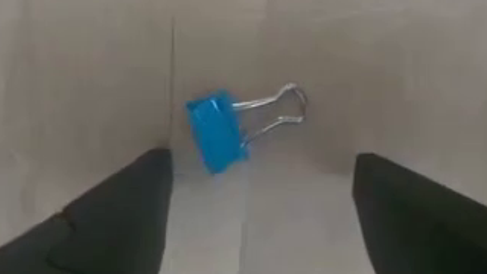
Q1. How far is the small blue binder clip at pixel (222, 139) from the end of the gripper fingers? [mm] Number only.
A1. 16

